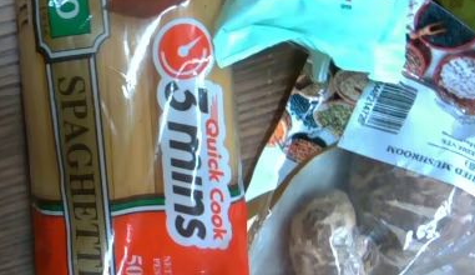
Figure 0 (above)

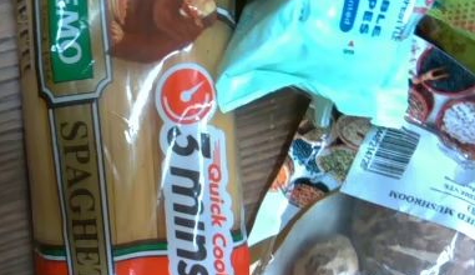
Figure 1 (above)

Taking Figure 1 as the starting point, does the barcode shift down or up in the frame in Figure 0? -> up
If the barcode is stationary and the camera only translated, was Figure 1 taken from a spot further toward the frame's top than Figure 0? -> yes
